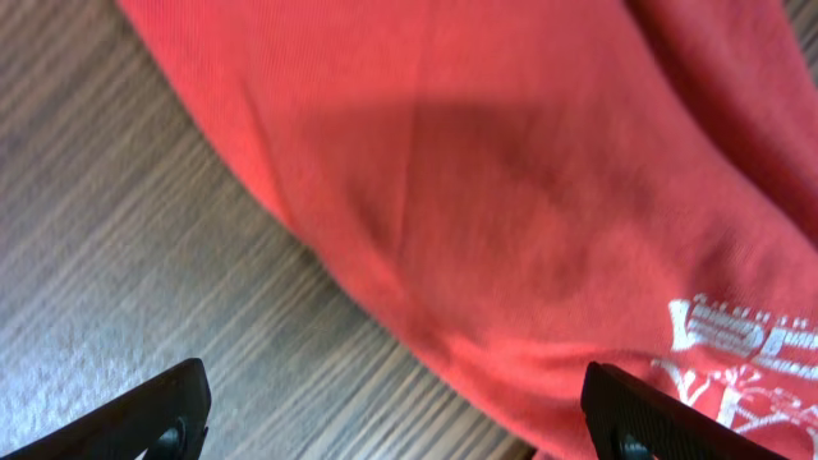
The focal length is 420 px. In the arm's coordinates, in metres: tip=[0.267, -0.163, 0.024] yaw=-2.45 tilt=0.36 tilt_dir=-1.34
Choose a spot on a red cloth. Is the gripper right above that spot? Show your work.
Red cloth: at (532, 160)
Where the gripper would land: (385, 327)
Offset right in the image ≈ 0.045 m
Offset up in the image ≈ 0.053 m
Image right, in the arm's axes = (cos(yaw), sin(yaw)) = (cos(-2.45), sin(-2.45)) = (-0.770, -0.638)
Image up, in the arm's axes = (-sin(yaw), cos(yaw)) = (0.638, -0.770)
Move = offset right · image right + offset up · image up = 0.045 · (-0.770, -0.638) + 0.053 · (0.638, -0.770) = (-0.001, -0.070) m
Goal = tip + move = (0.267, -0.163) + (-0.001, -0.070) = (0.266, -0.233) m
Distance to move = √((-0.001)² + (-0.070)²) = 0.070 m
Lined up (within 0.02 m)? 0.070 ≥ 0.02, so no
